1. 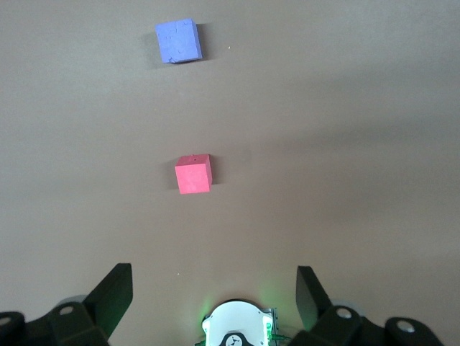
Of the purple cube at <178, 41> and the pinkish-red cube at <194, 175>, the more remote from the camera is the pinkish-red cube.
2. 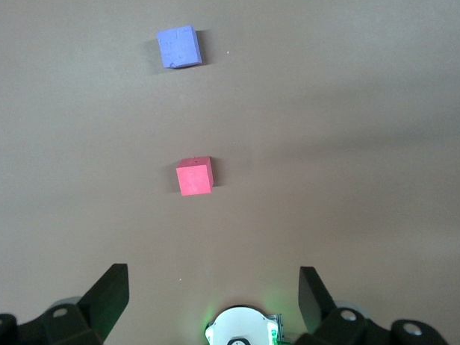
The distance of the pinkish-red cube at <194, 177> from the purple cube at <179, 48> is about 9.2 inches.
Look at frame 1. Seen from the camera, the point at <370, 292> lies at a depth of 27.9 inches.
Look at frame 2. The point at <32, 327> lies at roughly 4.1 inches from the camera.
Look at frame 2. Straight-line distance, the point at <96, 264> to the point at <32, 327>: 26.5 inches.
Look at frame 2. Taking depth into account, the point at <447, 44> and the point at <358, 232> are 16.2 inches apart.
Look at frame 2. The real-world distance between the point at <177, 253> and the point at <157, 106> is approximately 13.5 inches.
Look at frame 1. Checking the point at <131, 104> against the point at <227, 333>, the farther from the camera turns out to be the point at <227, 333>.
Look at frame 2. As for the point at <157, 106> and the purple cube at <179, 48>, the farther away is the point at <157, 106>.
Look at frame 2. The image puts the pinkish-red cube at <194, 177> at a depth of 22.2 inches.
